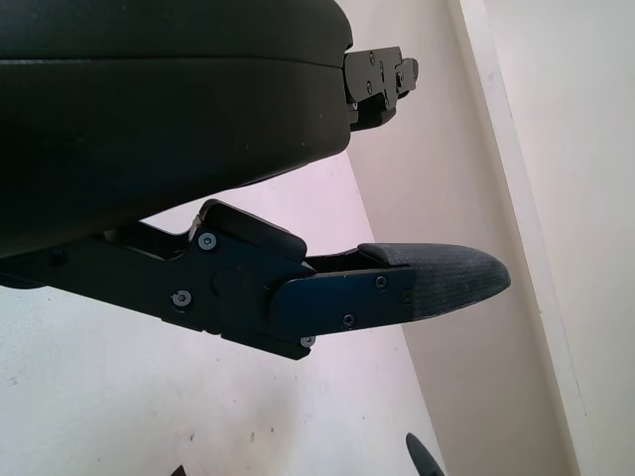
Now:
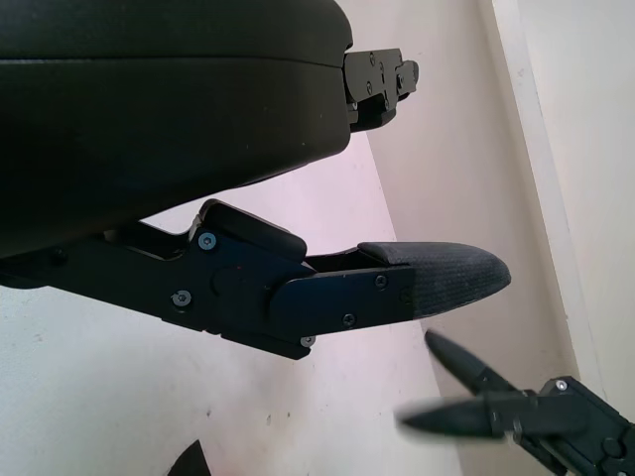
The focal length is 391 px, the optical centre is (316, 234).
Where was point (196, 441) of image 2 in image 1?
[180, 467]
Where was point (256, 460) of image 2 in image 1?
out of view
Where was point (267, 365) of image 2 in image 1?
[249, 382]
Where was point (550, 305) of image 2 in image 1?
[525, 304]
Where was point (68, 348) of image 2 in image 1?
[44, 388]
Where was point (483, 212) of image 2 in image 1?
[459, 215]
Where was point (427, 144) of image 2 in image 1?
[402, 149]
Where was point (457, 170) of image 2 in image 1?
[433, 174]
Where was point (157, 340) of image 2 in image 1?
[136, 369]
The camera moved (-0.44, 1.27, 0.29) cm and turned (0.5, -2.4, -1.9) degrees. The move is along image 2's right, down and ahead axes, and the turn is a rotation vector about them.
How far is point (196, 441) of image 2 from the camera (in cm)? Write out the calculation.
Same point in image 1: (180, 467)
Lens distortion: small
Without the rotation = (180, 467) rotated by (-0.5, 2.4, 1.9) degrees = (190, 464)
Parallax in y = 464 - 441 = 23 px
Pixels from centre = 464 - 234 = 230 px
Depth = (focal length × move down - pixels from centre × move ahead) / parallax = (391 × 1.27 - 230 × 0.29) / 23 = (496.57 - 66.7) / 23 = 429.87 / 23 = 18.7 cm
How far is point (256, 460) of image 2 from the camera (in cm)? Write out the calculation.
Same point in image 1: out of view, so can't triangulate
Estimated depth ≈ 22.0 cm
